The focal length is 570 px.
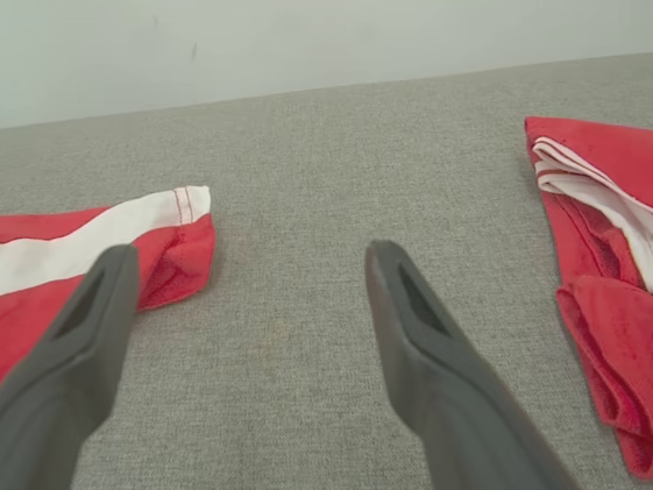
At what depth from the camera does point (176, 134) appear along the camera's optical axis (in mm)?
400

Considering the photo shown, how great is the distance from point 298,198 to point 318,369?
11.7 centimetres

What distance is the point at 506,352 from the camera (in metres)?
0.23

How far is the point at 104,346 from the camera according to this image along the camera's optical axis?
0.09 meters

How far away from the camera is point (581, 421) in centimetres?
20.2

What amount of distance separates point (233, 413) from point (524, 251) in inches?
5.82

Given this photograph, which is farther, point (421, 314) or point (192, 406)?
point (192, 406)

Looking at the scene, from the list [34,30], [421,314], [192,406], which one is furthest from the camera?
[34,30]

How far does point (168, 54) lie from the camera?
598mm

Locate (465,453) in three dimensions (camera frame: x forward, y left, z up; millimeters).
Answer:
(72, -17, -26)

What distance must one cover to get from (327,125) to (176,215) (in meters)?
0.16

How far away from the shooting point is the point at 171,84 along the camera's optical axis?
615 millimetres

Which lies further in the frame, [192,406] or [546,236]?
[546,236]

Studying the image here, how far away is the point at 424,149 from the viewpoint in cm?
34.7

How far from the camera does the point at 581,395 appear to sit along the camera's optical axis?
0.686ft

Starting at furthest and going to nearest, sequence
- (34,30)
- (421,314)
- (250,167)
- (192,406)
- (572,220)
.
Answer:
(34,30) > (250,167) > (572,220) > (192,406) > (421,314)

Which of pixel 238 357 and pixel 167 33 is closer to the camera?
pixel 238 357

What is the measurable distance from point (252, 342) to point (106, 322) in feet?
0.48

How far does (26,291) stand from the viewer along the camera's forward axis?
231mm

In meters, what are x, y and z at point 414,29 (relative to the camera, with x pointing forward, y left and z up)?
(0.596, -0.088, 0.221)

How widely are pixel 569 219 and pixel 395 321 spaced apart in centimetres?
20.6

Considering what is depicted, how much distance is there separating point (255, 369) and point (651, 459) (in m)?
0.14

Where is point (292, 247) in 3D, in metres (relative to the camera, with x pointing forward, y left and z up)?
(0.280, 0.017, -0.001)
